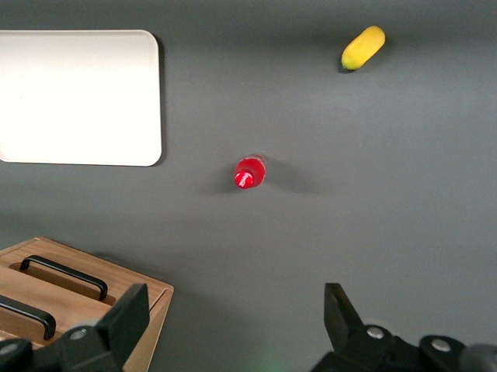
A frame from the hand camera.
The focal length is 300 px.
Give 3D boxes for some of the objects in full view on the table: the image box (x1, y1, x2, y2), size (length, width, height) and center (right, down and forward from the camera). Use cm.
red bottle: [235, 154, 266, 189], [4.5, 4.0, 18.4], [0.7, -3.2, 52.2] cm
yellow mango: [342, 26, 385, 71], [8.1, 4.1, 4.9], [20.1, -24.6, 53.4] cm

